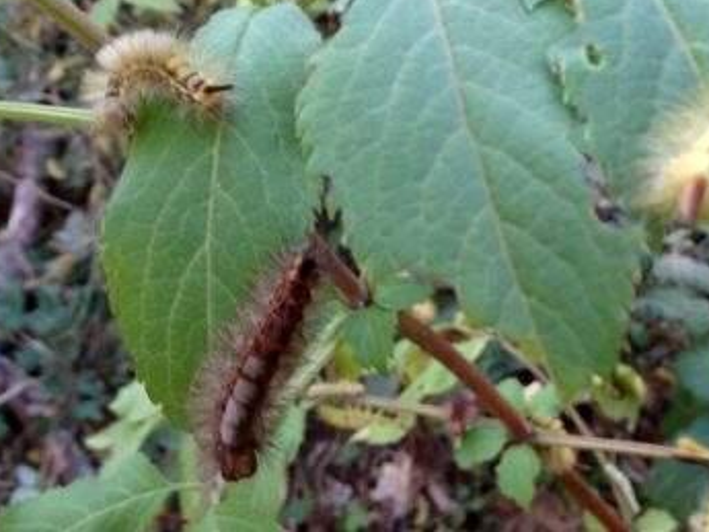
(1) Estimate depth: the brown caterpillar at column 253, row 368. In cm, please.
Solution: ~27 cm
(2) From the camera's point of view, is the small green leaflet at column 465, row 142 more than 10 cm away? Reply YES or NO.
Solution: YES
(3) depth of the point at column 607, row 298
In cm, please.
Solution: ~21 cm
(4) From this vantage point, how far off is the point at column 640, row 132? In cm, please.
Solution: ~22 cm
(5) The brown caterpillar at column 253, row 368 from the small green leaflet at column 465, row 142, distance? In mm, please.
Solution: ~71 mm
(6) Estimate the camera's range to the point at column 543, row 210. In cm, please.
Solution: ~21 cm
